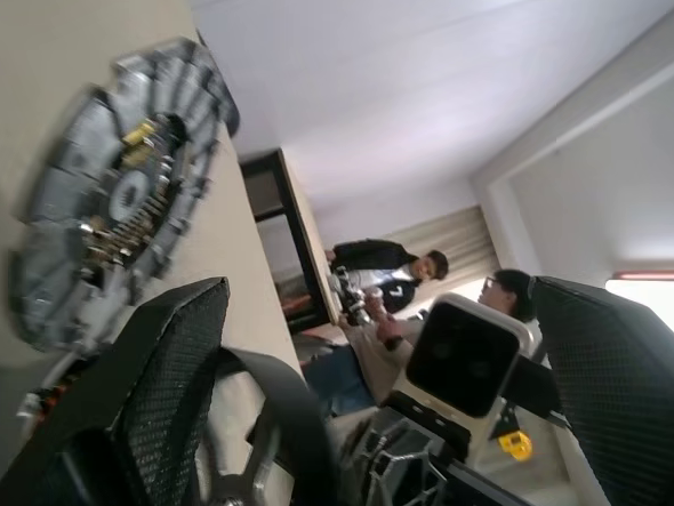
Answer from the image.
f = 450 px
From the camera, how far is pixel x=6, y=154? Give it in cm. Its depth is about 15.7 centimeters.
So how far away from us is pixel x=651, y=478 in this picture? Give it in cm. About 6.5 centimeters from the camera.
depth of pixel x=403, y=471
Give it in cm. Somewhere near 16.7 centimeters.
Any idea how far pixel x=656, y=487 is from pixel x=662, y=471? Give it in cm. Roughly 0.3 centimeters in a straight line.
